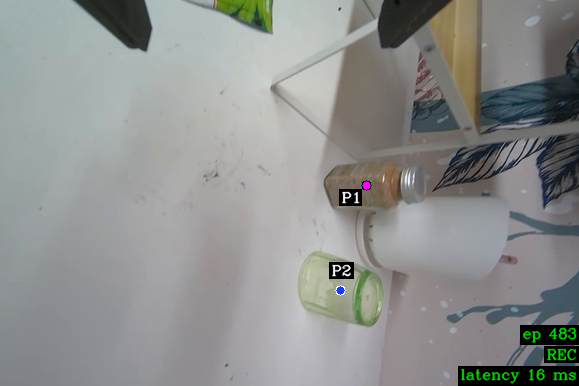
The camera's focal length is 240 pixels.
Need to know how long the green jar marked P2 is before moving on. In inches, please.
roughly 4 inches
